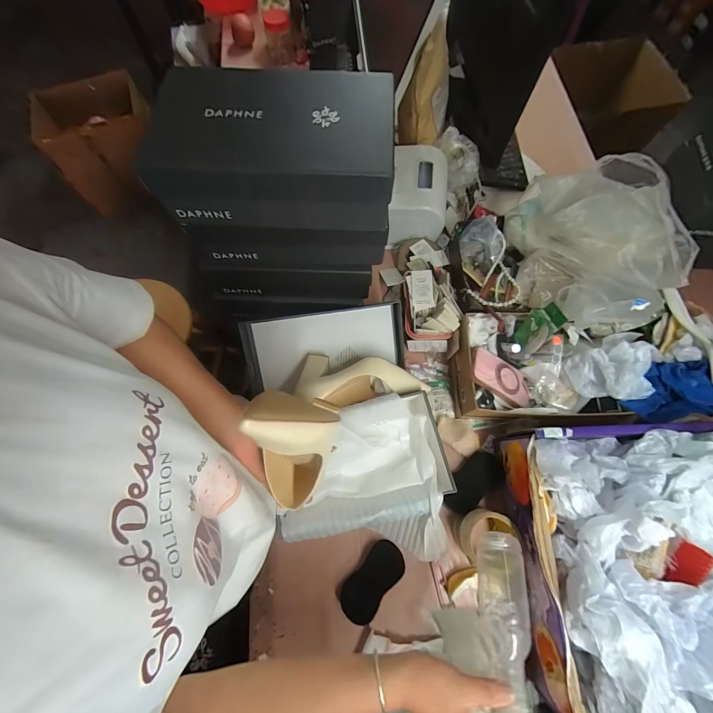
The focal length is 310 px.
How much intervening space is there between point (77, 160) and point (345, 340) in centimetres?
153.2

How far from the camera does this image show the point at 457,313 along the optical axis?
61.4cm

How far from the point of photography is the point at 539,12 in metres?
0.575

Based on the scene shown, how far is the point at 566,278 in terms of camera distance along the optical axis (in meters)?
0.573

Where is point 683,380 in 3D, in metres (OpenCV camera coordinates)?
(0.541, 0.039, 0.520)

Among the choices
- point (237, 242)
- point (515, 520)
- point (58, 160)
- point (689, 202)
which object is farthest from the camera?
point (58, 160)

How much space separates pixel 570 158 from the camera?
1.061m

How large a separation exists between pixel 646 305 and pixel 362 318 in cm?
45.5

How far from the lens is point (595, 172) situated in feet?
1.983

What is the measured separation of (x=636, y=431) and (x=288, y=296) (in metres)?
0.623

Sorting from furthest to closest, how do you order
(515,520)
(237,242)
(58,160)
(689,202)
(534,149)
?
(58,160), (534,149), (689,202), (515,520), (237,242)

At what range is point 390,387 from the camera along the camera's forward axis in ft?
1.887

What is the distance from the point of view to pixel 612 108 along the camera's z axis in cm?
125.3

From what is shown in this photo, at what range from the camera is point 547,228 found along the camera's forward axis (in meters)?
0.616

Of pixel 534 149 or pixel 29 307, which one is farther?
pixel 534 149

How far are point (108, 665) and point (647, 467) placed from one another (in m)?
0.651

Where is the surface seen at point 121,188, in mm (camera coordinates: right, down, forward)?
(-1028, -734, 1376)

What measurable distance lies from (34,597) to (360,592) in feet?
1.643

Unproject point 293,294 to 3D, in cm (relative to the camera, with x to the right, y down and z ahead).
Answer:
(-12.1, -11.9, 60.3)

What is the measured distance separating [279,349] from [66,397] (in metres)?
0.422

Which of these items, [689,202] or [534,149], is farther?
[534,149]

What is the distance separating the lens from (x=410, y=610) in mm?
547

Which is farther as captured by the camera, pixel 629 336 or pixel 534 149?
pixel 534 149
